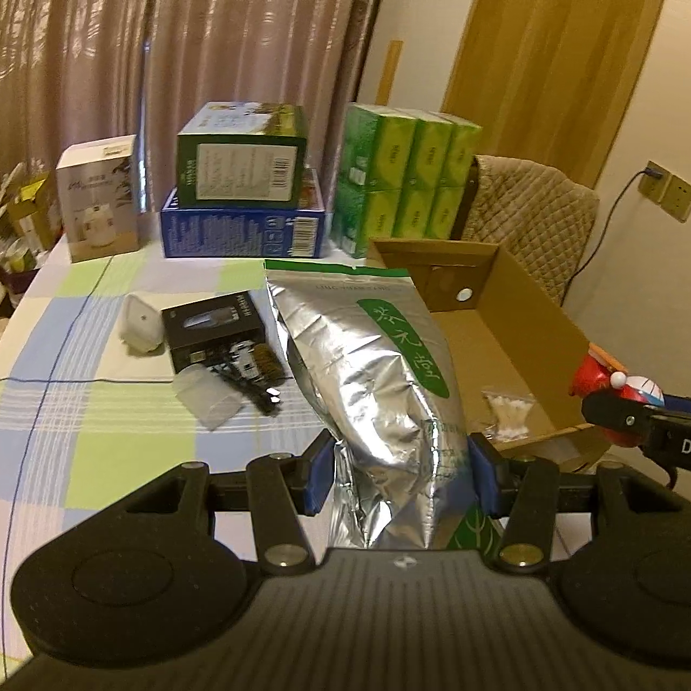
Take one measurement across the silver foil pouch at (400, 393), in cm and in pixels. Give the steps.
True span ≈ 5.2 cm
Edge pixels: (318, 413), (455, 380)
Span in the image = √((455 - 318)² + (413 - 380)²) = 141 px
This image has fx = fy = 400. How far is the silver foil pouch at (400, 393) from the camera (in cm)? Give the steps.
Depth = focal length · true span / span in the image = 400 · 5.2 / 141 = 14.8 cm
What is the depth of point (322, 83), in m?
1.248
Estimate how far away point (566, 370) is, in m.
0.484
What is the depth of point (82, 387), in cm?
37.1
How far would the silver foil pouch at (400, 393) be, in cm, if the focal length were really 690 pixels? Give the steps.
Depth = focal length · true span / span in the image = 690 · 5.2 / 141 = 25.4 cm
